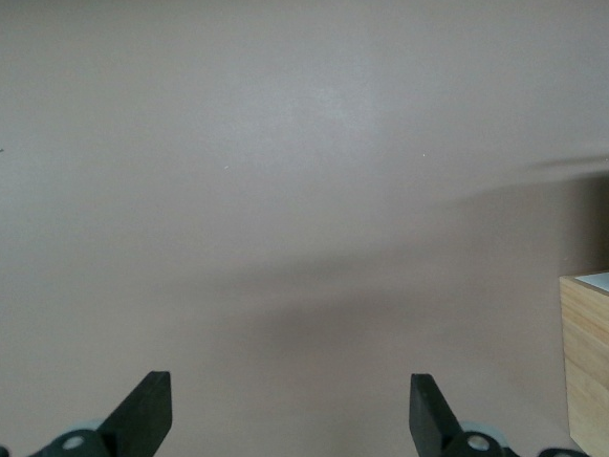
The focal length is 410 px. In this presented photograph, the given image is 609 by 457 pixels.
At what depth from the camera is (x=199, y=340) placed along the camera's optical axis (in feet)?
1.939

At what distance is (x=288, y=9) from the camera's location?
53.4 centimetres

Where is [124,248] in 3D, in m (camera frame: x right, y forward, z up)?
(-0.252, 0.575, -0.029)

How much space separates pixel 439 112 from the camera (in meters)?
0.547

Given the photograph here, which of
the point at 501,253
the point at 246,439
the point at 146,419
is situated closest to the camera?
the point at 146,419

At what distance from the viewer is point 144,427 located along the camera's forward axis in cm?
13.1

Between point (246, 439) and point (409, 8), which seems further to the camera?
point (246, 439)

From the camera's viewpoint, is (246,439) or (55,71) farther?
(246,439)

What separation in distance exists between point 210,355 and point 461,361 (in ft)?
1.218

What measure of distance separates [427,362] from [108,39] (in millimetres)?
631

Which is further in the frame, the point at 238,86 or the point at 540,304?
the point at 540,304

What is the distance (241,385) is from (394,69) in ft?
1.633

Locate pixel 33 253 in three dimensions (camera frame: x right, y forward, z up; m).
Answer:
(-0.381, 0.579, -0.035)

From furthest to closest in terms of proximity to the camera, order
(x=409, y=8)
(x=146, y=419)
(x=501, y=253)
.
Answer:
(x=501, y=253)
(x=409, y=8)
(x=146, y=419)

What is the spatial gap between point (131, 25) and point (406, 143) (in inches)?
15.68

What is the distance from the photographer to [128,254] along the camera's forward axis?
1.889ft

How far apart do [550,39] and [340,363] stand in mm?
536

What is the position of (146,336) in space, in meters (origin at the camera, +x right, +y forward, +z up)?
(-0.228, 0.591, -0.157)

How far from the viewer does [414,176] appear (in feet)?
1.837

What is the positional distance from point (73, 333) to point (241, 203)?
0.310m

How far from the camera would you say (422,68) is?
53.9 cm

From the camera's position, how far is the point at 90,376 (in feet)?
1.975

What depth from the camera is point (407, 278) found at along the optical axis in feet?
1.898
